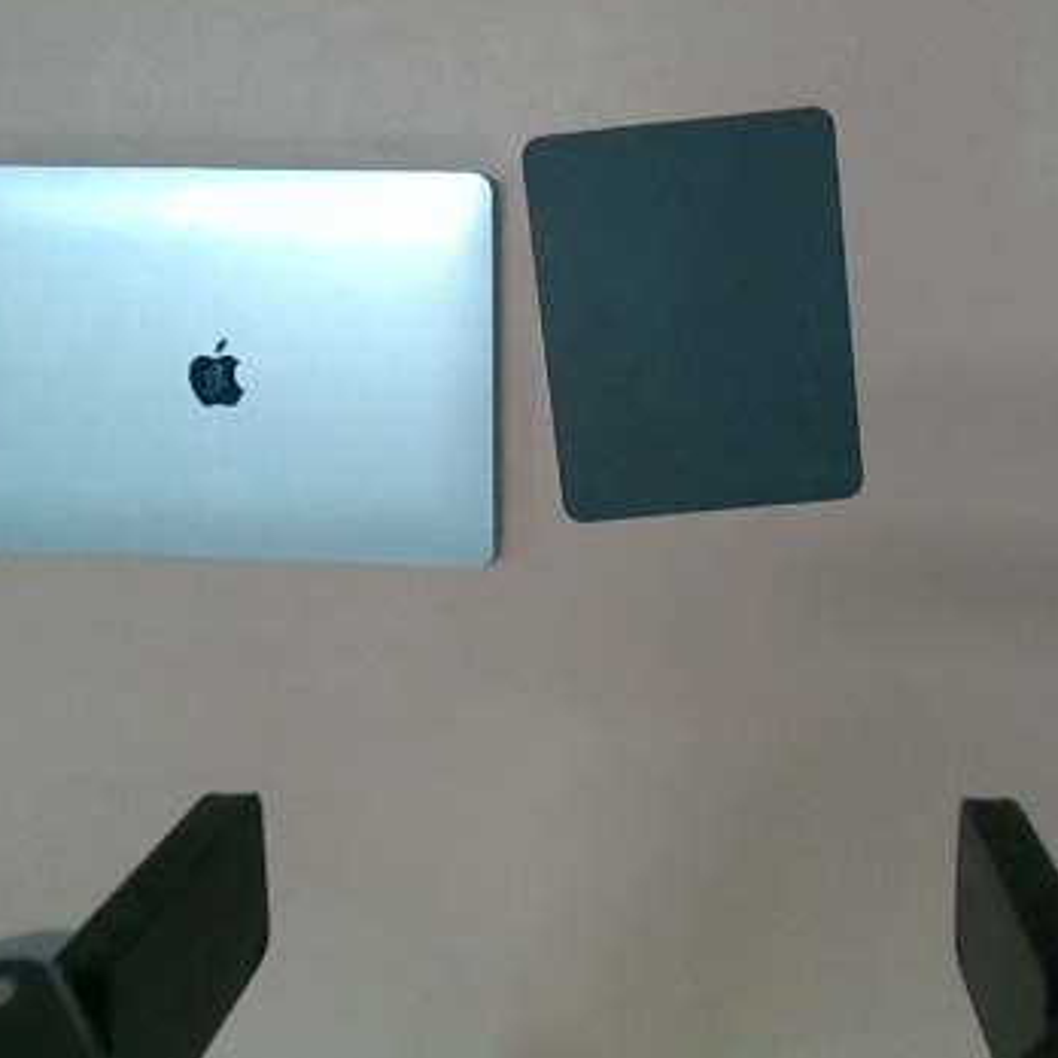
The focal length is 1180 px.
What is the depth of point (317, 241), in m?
0.616
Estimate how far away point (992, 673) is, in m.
0.653
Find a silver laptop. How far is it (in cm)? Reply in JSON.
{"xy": [220, 363], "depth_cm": 62.8}
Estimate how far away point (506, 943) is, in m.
0.685
